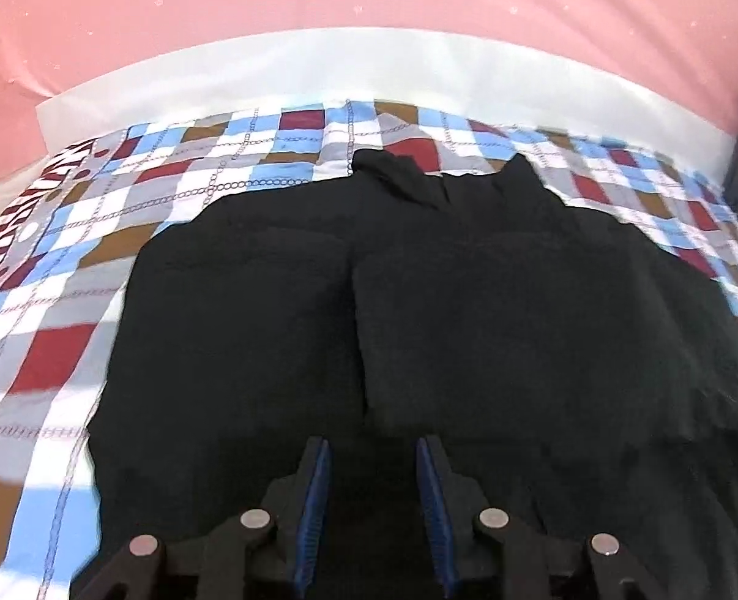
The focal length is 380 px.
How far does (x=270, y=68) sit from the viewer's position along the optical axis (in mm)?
537

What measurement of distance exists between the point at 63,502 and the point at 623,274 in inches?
15.76

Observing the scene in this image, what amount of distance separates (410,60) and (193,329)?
56.8cm

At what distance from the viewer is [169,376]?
6.93 inches

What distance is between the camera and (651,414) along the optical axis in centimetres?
17.0

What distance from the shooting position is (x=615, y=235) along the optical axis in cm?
32.1

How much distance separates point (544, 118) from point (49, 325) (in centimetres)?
80.0

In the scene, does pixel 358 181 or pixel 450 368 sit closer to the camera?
pixel 450 368

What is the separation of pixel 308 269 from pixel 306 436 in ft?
0.324

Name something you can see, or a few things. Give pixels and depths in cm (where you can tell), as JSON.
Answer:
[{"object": "checked bedspread", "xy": [26, 357]}, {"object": "pink wall", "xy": [313, 2]}, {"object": "large black jacket", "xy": [436, 320], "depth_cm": 19.2}]

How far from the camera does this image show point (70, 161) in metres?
0.471

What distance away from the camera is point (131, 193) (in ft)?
1.265

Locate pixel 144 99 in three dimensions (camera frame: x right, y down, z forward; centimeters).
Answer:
(-40.8, -38.5, 53.3)

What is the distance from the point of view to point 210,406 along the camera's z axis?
0.554 ft

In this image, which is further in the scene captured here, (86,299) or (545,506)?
(86,299)

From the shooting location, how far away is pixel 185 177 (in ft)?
1.325

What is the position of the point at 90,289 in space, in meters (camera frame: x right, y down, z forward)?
(-0.265, -0.019, 0.289)

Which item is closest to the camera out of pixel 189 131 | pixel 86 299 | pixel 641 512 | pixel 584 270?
pixel 641 512
